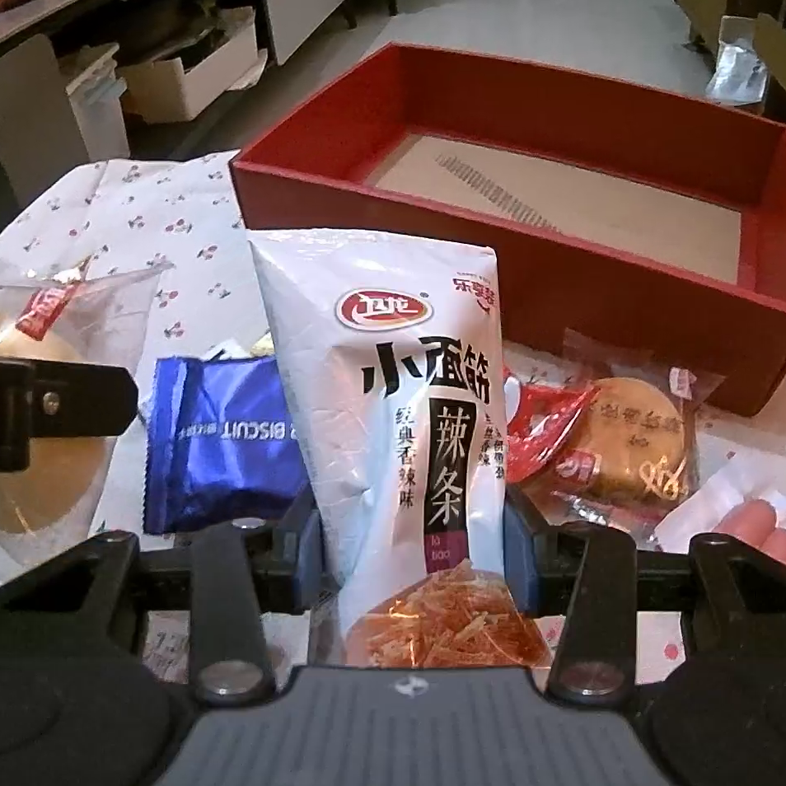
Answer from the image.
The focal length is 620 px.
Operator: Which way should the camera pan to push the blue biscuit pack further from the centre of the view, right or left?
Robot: Right.
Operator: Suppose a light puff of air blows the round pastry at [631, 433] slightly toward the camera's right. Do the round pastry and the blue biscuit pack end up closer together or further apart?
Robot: Further apart.
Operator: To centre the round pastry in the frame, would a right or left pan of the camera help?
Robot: Right.
